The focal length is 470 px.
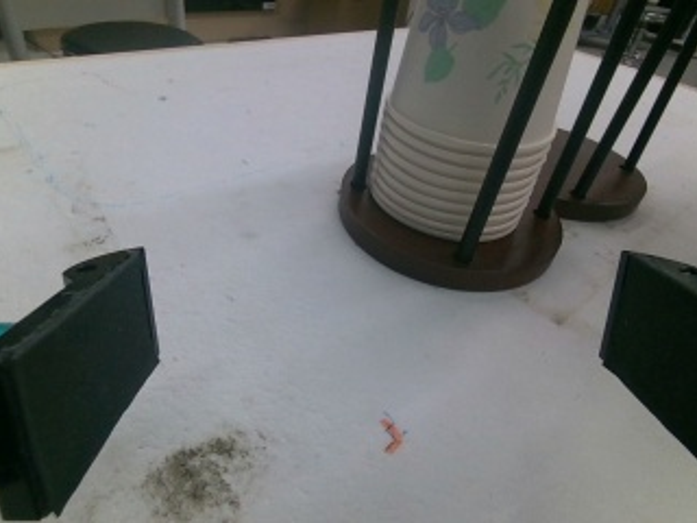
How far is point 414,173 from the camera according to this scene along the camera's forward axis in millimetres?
193

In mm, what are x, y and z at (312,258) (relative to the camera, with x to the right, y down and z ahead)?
(-15, -1, 200)

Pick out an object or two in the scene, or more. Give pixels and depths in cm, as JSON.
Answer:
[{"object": "orange scrap", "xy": [393, 432], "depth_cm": 14.1}]

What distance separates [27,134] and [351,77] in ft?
0.81

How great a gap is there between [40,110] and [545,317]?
0.30 meters

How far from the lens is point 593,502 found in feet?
0.44

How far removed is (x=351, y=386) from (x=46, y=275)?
0.393ft

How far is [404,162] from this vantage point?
19.5 cm

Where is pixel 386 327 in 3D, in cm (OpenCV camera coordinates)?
(1.4, 2.4, 17.4)

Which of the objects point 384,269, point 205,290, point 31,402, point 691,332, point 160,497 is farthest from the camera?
point 384,269

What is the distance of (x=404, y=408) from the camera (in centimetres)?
14.8

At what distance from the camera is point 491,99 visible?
0.553 ft

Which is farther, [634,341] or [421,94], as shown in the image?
[421,94]

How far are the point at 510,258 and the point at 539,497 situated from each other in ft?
0.32

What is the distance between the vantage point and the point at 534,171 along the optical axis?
0.639 ft

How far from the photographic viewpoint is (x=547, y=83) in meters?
0.17

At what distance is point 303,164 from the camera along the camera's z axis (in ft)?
0.87

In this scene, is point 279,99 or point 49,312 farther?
point 279,99
